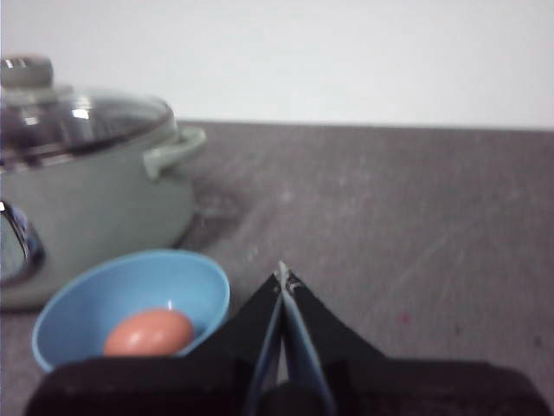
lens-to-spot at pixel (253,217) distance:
45.9 cm.
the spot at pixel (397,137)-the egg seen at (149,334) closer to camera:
The egg seen at (149,334).
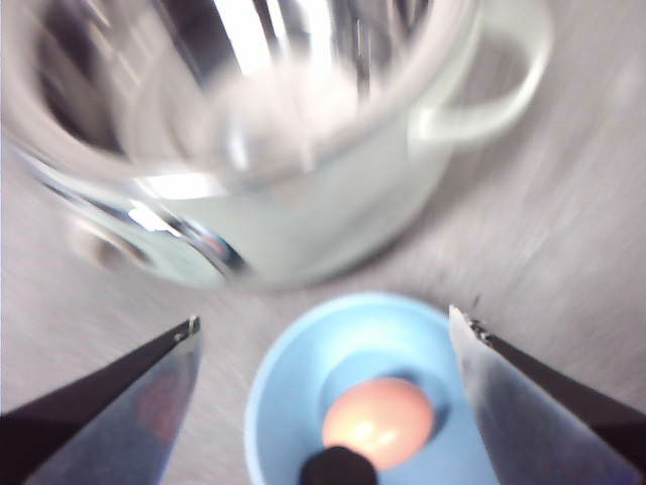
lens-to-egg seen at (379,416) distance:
22.8 cm.
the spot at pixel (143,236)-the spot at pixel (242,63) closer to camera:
The spot at pixel (143,236).
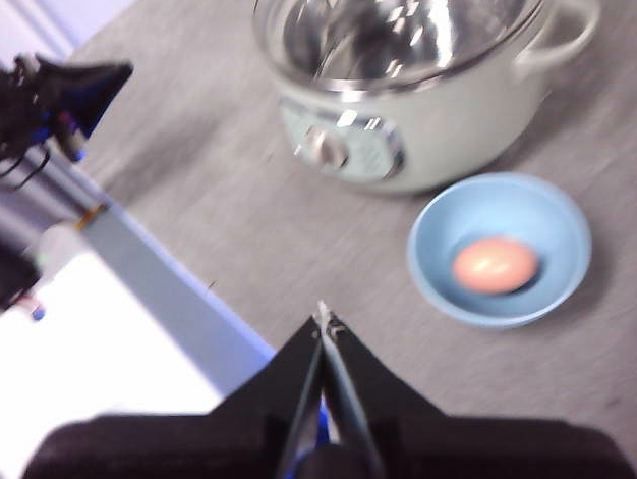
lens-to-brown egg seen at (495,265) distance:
34.5 cm.
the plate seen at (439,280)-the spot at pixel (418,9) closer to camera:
The plate seen at (439,280).
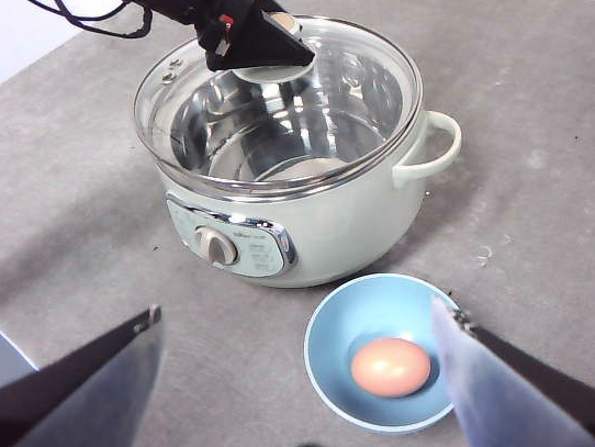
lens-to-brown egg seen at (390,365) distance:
36.3 cm.
